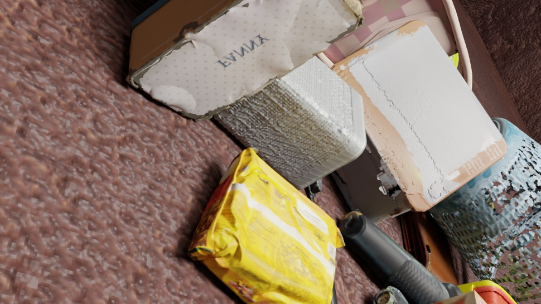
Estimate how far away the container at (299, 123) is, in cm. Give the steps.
Edge pixels: (258, 155), (360, 95)
Physical size ~ 10.9 cm
Apparent size = sqrt((360 - 258)**2 + (155 - 95)**2) = 118 px
Focal length ~ 510 px
Depth = focal length * physical size / apparent size = 510 * 10.9 / 118 = 47.1 cm
